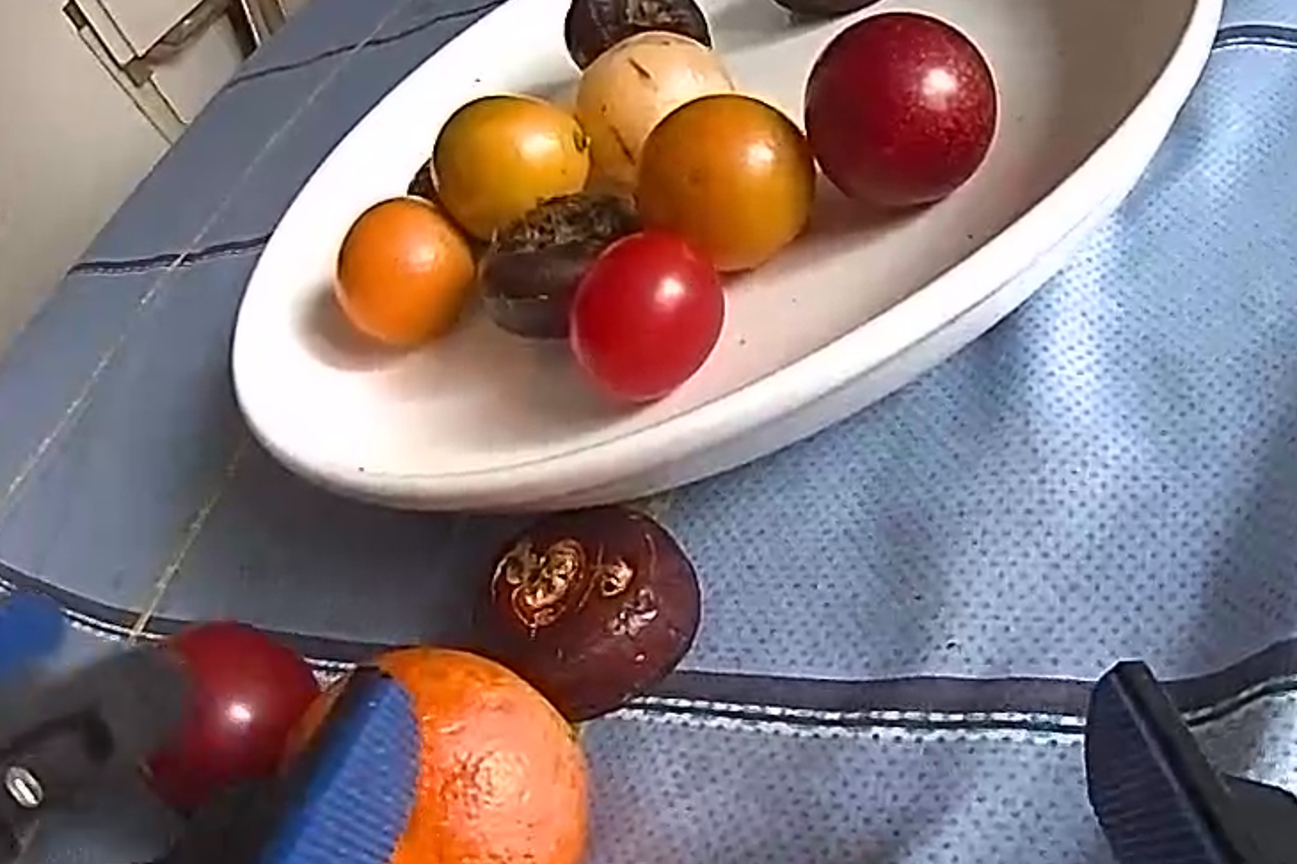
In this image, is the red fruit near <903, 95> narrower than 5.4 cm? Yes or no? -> yes
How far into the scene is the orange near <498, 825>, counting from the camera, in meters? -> roughly 0.141 m
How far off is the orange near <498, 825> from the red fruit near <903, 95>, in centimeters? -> roughly 14.7 cm
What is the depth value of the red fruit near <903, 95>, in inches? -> roughly 8.0 in
